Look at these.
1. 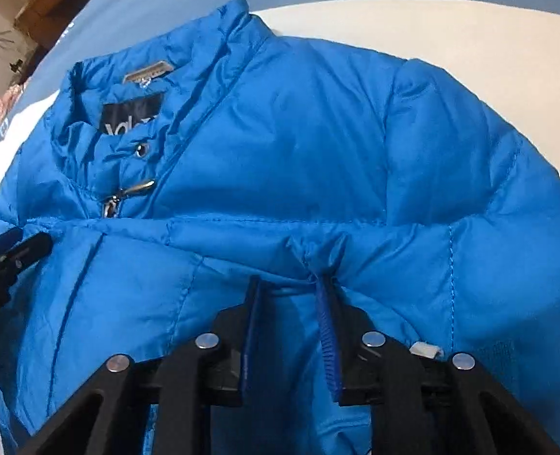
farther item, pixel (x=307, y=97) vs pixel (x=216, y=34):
pixel (x=216, y=34)
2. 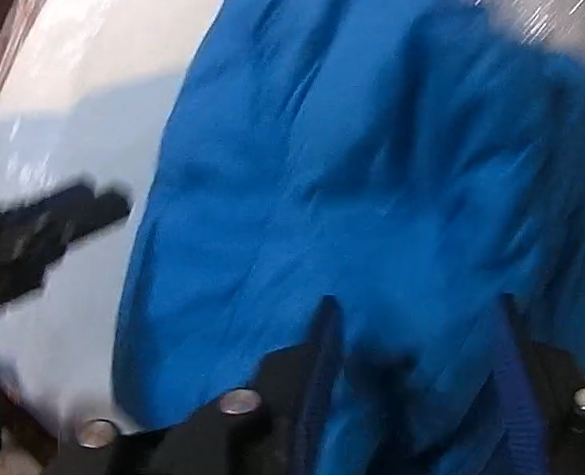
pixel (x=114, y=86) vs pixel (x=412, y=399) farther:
pixel (x=114, y=86)
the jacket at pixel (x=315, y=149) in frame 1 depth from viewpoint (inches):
4.7
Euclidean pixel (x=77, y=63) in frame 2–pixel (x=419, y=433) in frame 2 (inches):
23.4
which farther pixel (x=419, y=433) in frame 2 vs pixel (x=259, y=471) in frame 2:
pixel (x=419, y=433) in frame 2
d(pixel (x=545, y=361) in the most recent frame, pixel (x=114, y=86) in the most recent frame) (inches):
19.5
